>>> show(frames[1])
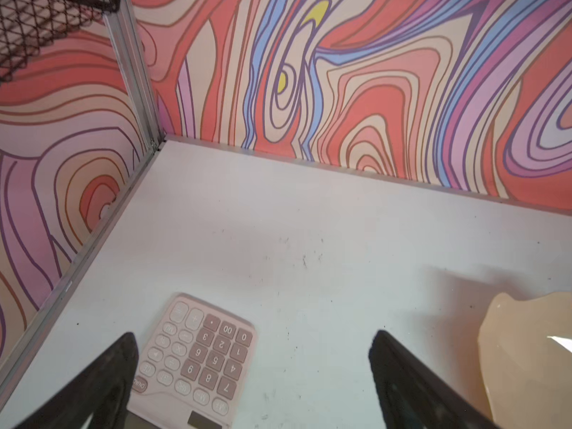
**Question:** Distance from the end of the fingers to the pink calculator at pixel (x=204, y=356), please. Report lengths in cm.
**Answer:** 21.2

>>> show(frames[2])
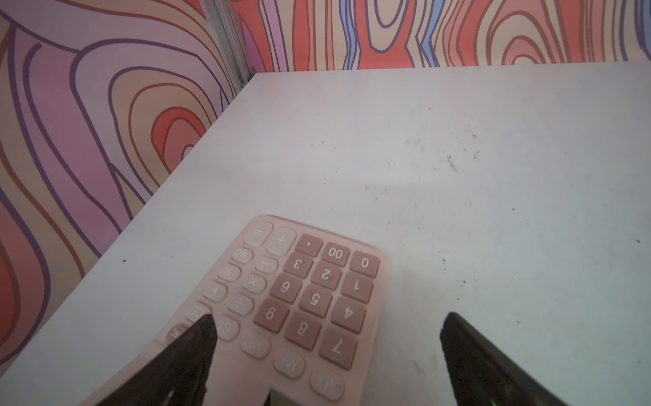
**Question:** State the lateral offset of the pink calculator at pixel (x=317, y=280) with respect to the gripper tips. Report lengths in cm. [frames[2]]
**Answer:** left 0.5

